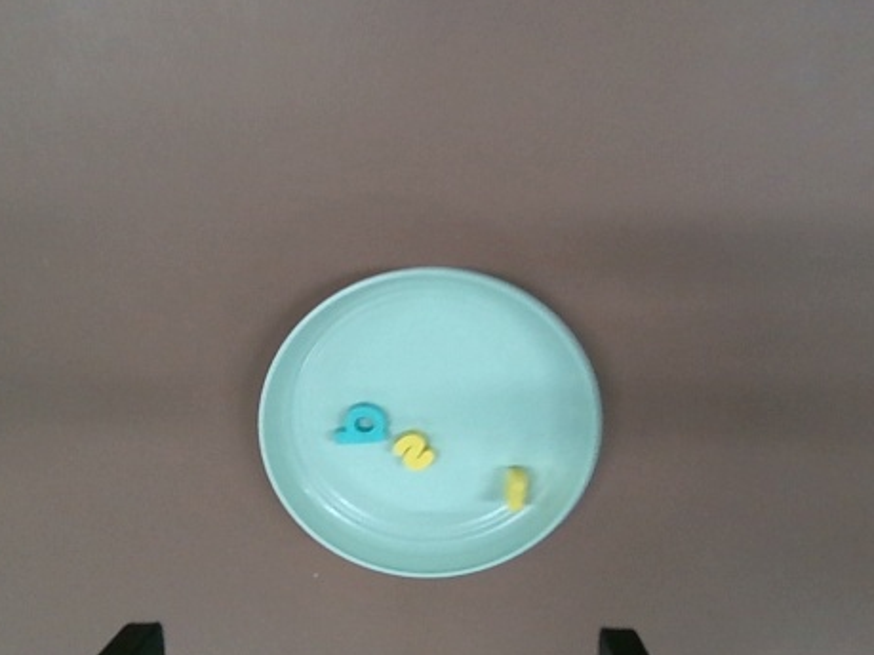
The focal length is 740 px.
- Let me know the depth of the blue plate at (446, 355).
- 43 centimetres
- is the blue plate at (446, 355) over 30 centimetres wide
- Nope
